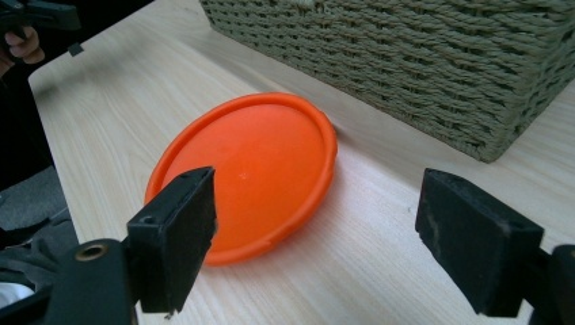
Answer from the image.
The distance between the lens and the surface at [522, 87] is 0.141m.
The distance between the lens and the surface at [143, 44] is 0.445m.
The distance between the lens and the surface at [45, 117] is 0.391m.
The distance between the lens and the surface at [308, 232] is 0.194m.
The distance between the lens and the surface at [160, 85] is 0.357m.
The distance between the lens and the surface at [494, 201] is 0.074m.
